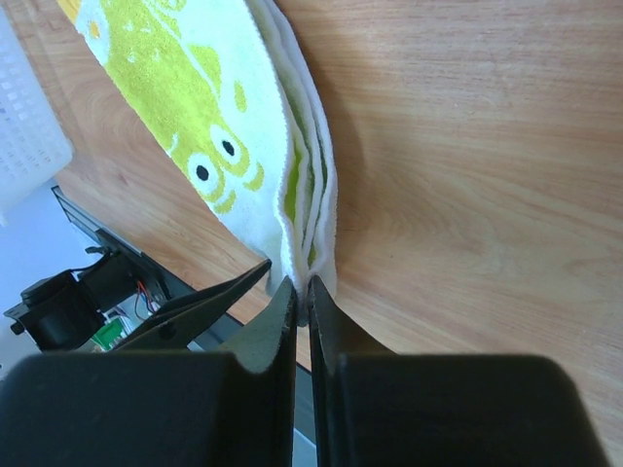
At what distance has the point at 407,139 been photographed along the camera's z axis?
0.135 metres

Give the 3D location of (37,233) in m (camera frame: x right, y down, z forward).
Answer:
(-0.507, 0.002, 0.700)

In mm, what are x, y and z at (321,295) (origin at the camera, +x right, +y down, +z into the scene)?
(5, 20, 118)

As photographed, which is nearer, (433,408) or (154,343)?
(433,408)

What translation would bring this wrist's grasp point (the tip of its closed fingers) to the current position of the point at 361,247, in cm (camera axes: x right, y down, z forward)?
(2.7, -1.3, 3.3)

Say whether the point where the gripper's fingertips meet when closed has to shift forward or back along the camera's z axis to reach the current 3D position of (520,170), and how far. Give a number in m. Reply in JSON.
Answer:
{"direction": "back", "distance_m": 0.036}

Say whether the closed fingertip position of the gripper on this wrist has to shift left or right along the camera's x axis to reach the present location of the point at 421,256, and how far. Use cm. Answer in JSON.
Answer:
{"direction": "right", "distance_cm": 4.9}

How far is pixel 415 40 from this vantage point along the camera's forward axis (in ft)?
0.377

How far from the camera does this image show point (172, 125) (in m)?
0.212

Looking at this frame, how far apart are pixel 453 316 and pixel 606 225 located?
7.3cm

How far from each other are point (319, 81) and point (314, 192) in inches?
1.73

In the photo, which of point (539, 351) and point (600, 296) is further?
point (539, 351)

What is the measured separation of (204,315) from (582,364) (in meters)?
0.165

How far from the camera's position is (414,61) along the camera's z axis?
0.119m

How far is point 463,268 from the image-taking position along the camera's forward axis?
146 millimetres

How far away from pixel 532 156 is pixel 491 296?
59 millimetres

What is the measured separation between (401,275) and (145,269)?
394mm

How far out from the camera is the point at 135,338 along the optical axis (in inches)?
7.48

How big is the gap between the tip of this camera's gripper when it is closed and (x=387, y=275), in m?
0.050

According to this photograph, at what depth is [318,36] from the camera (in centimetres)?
13.8

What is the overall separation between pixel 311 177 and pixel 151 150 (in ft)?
0.660

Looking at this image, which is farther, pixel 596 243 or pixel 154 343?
pixel 154 343

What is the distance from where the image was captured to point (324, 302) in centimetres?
11.1

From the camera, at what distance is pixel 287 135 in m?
0.147

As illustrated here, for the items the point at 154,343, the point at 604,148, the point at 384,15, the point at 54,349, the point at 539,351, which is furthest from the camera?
the point at 54,349

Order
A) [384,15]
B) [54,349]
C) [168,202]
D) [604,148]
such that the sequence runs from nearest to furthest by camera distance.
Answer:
[604,148]
[384,15]
[168,202]
[54,349]

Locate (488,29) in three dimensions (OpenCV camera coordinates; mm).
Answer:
(49, -55, 100)
